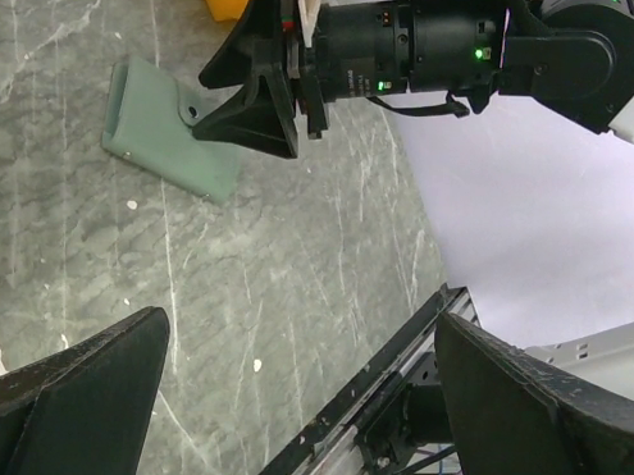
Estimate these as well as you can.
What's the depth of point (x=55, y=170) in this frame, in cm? 30.8 cm
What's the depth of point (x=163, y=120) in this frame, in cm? 36.2 cm
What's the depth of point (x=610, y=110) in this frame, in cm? 28.3 cm
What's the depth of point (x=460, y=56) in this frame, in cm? 29.9 cm
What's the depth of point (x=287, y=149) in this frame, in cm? 36.7 cm
